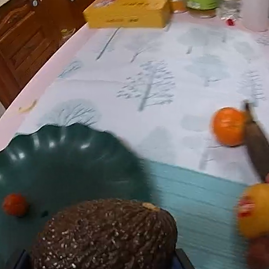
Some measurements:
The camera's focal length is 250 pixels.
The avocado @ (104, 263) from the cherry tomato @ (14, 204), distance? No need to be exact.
It comes to 200 mm.
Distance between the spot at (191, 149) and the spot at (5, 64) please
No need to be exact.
About 1144 mm, straight-line.
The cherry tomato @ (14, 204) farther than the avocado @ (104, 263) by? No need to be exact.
Roughly 158 mm farther from the camera.
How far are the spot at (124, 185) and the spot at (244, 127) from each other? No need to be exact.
approx 146 mm
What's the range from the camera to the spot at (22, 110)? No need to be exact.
Looks like 397 mm.
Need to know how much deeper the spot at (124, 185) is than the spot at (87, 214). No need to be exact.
157 mm, approximately.
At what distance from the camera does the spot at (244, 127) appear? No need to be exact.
I'd estimate 256 mm.
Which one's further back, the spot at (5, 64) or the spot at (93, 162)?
The spot at (5, 64).
